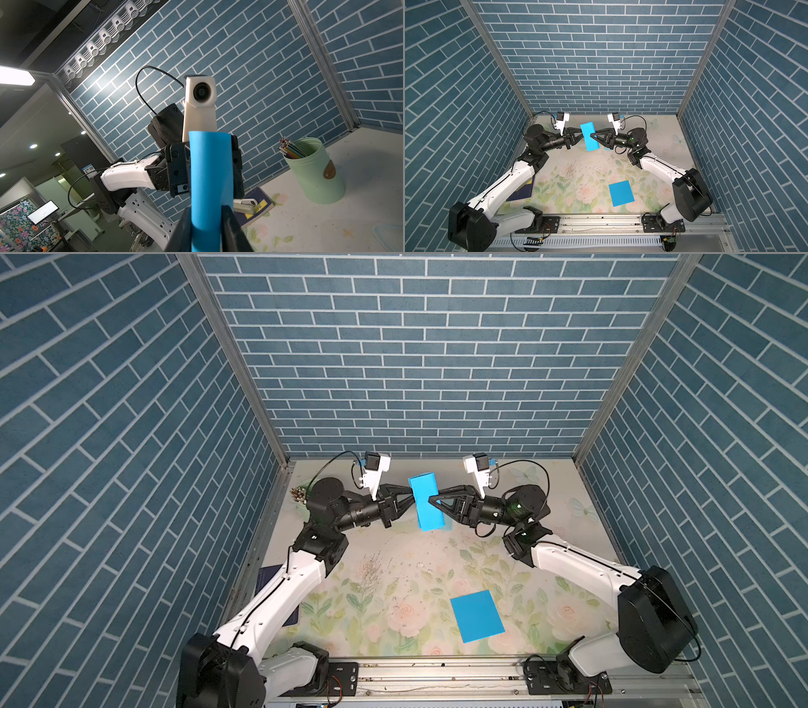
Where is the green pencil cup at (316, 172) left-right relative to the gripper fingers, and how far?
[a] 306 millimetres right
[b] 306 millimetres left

[a] 306 millimetres right

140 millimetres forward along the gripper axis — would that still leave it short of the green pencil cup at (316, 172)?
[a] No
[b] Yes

[b] Yes

